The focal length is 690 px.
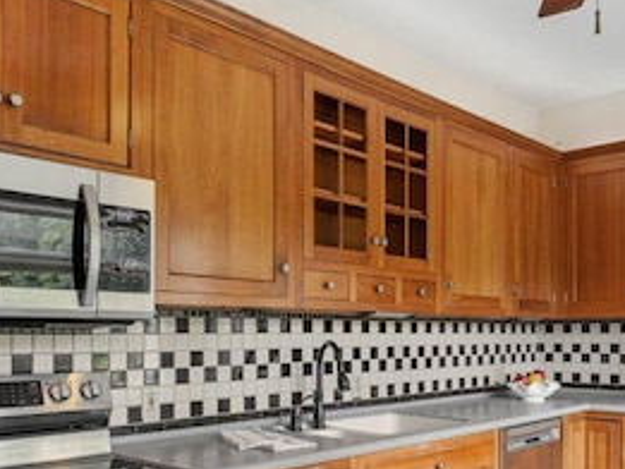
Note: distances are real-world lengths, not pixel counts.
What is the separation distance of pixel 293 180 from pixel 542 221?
1892 mm

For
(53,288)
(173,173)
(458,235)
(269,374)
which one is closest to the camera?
(53,288)

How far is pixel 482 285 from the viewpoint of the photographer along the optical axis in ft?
11.2

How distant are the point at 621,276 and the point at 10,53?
3133 mm

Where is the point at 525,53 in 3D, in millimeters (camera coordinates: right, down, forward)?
(1112, -911, 3656)

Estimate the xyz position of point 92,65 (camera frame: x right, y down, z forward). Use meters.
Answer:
(-0.61, -0.46, 2.12)

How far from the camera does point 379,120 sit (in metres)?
3.00

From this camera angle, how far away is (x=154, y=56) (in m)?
2.26

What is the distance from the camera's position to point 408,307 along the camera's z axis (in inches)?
117

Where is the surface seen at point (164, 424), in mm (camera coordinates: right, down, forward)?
(-517, 679, 2432)

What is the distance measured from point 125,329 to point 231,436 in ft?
1.67

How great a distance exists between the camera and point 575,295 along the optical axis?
3.89 metres

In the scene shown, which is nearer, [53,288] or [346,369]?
[53,288]

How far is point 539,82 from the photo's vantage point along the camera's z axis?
13.4ft

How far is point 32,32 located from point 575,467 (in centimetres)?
297

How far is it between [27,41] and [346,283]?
1.33 m

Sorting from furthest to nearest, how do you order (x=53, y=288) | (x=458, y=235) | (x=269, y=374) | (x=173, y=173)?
(x=458, y=235)
(x=269, y=374)
(x=173, y=173)
(x=53, y=288)

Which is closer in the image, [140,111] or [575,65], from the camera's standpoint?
[140,111]

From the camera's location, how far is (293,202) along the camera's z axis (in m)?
2.57

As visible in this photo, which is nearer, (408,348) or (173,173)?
(173,173)

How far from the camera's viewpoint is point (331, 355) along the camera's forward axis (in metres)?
3.09

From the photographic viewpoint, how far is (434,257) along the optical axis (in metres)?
3.17

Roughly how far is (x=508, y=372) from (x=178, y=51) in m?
2.85
